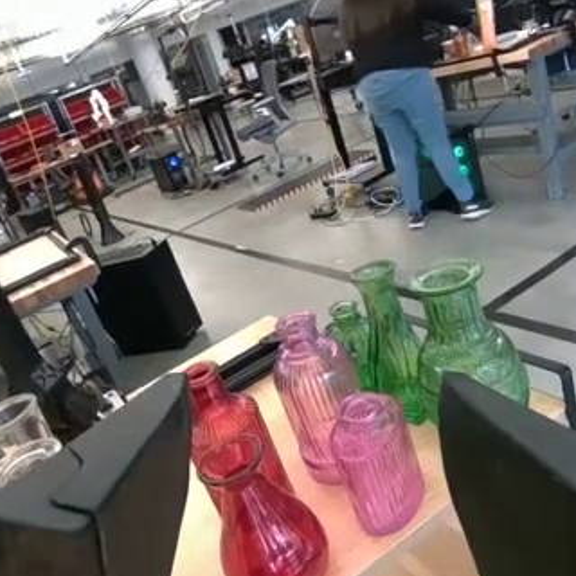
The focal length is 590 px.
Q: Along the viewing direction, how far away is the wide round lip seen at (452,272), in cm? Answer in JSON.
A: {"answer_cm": 39.1}
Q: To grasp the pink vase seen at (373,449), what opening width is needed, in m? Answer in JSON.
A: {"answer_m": 0.049}
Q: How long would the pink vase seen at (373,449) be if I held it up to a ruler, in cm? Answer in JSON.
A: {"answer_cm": 9.0}
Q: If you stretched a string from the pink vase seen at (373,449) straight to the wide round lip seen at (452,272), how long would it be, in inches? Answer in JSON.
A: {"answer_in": 5.1}
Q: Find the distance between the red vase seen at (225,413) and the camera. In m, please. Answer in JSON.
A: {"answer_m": 0.402}
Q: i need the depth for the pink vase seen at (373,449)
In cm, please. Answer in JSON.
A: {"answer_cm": 36.4}
